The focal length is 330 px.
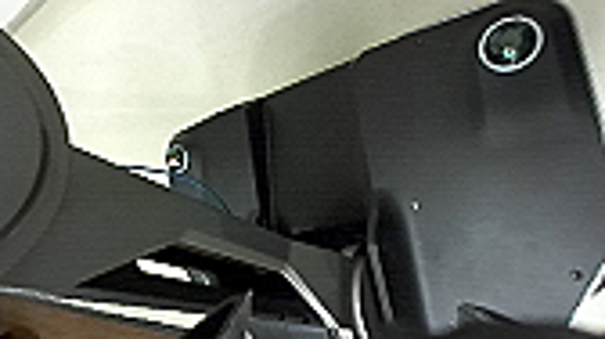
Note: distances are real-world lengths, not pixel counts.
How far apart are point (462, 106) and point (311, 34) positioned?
483mm

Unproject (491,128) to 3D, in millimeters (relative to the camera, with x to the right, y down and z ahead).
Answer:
(198, -43, 340)

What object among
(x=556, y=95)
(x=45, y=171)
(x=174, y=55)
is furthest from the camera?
(x=174, y=55)

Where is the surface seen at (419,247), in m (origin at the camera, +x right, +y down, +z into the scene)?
(0.135, 0.090, 0.373)

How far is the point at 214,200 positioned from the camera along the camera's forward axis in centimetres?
56.7

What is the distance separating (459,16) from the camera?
0.35 meters

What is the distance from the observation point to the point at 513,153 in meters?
0.33

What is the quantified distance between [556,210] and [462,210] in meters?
0.08

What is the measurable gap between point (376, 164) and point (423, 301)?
0.17m

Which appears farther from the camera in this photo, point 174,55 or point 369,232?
point 174,55

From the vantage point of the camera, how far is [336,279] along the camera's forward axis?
1.128 feet

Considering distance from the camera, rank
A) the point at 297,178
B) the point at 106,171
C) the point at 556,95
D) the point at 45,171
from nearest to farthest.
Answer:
1. the point at 45,171
2. the point at 106,171
3. the point at 556,95
4. the point at 297,178

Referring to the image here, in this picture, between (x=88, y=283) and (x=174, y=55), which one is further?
(x=174, y=55)

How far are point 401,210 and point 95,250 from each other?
308mm

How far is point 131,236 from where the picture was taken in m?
0.19

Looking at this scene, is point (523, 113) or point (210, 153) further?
point (210, 153)

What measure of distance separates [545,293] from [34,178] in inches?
16.45

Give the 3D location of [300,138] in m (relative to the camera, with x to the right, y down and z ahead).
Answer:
(-0.002, -0.048, 0.522)

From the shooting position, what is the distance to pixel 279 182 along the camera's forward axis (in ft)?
1.77

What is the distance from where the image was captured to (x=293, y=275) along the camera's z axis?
322 mm

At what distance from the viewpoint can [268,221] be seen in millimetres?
529

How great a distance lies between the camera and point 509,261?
1.101 feet

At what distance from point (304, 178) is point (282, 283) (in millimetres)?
186
